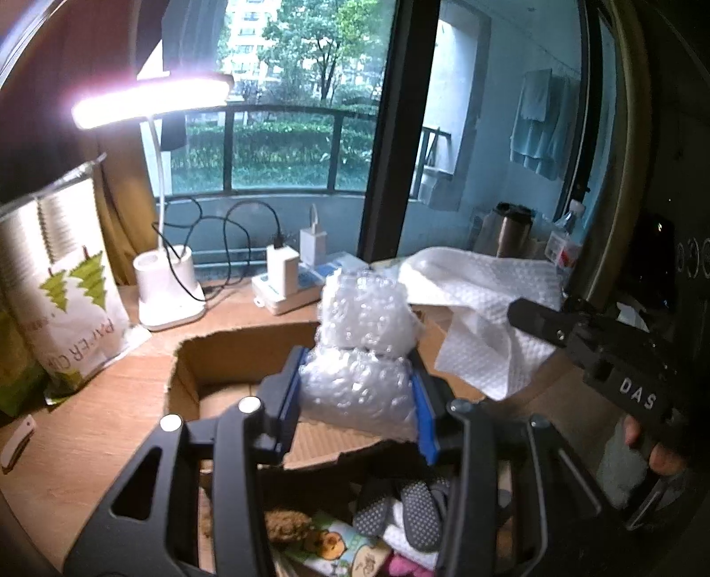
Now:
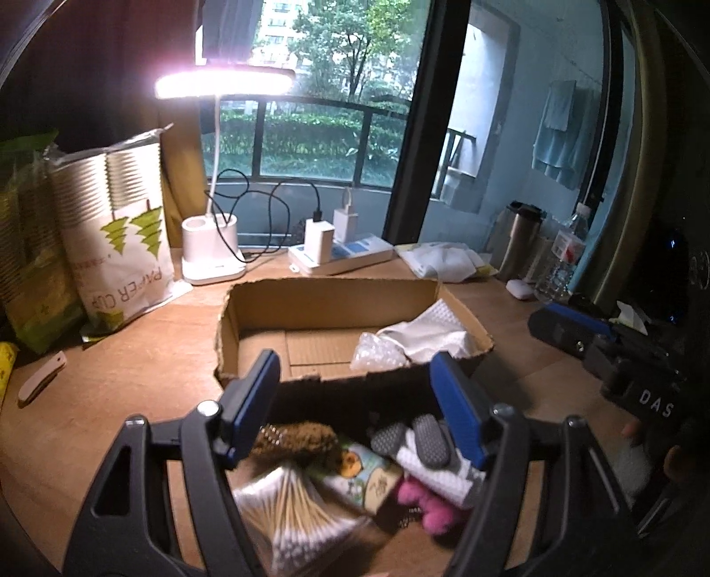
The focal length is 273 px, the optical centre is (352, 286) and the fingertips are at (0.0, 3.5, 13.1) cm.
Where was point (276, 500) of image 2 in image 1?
out of view
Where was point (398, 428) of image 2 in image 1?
[383, 504]
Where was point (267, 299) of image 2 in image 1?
[224, 352]
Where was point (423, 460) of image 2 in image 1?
[412, 544]
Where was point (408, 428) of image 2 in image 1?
[395, 500]
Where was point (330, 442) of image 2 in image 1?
[305, 530]
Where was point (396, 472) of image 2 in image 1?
[384, 549]
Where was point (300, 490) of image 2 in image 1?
[280, 573]
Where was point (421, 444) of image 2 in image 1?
[411, 526]
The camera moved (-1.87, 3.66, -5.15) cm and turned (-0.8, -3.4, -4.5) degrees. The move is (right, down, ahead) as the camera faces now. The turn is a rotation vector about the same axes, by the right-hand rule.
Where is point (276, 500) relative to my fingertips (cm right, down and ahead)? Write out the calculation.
Same point in image 1: out of view, so can't triangulate
Depth by eye ≈ 13.8 cm
Right of the camera ≈ -5.2 cm
Down from the camera ≈ 14.6 cm
Offset = (right, down, depth) - fingertips = (-5.2, 14.6, 13.8) - (0.0, 3.5, 13.1) = (-5.2, 11.1, 0.7) cm
Is that point where the fingertips would close? no
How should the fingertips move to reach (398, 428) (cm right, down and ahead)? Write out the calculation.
Same point in image 1: (383, 504)
Lens distortion: too large to triangulate
Depth by eye ≈ 19.5 cm
Right of the camera ≈ 3.6 cm
Down from the camera ≈ 11.3 cm
Offset = (right, down, depth) - fingertips = (3.6, 11.3, 19.5) - (0.0, 3.5, 13.1) = (3.6, 7.8, 6.4) cm
Is that point where the fingertips would close? no
